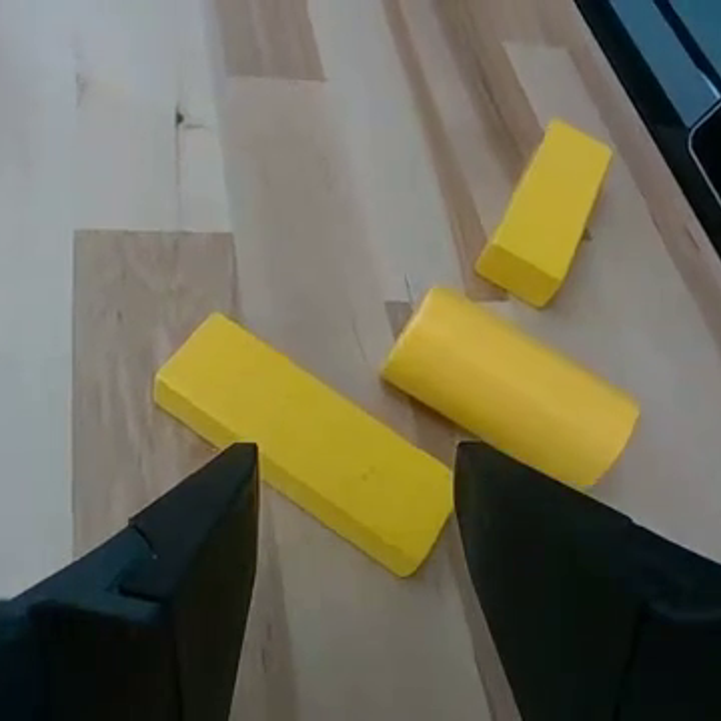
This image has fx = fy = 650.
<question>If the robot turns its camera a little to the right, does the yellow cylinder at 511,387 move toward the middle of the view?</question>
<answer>yes</answer>
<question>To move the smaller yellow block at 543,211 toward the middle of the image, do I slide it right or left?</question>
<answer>left</answer>
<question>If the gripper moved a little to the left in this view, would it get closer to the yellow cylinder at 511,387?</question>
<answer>no</answer>
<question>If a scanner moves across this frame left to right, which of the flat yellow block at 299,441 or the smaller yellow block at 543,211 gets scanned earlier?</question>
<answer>the flat yellow block</answer>
